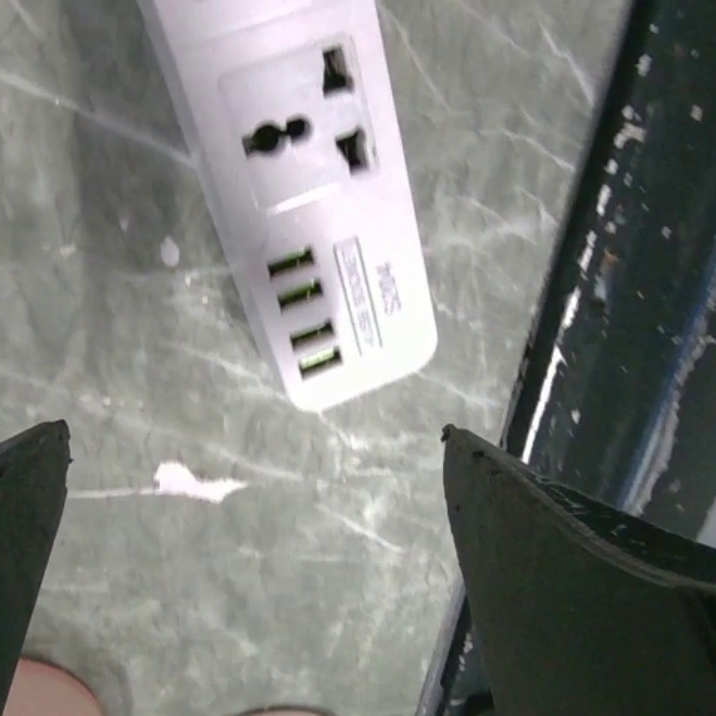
The distance from the fingertips to the white power strip is 86 millimeters.
